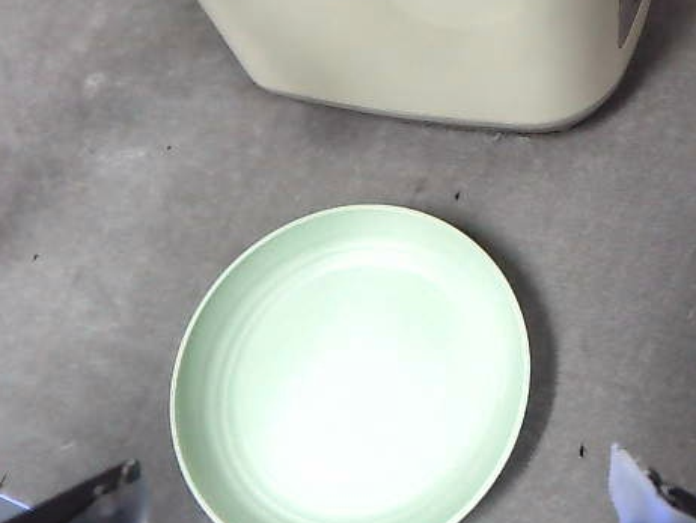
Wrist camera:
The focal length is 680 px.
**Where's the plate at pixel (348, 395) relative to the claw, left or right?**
Left

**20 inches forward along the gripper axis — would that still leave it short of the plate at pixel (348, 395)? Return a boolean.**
False

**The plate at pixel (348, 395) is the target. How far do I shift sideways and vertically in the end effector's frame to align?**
0.8 inches to the left; 3.4 inches down

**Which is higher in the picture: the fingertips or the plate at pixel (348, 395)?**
The plate at pixel (348, 395)

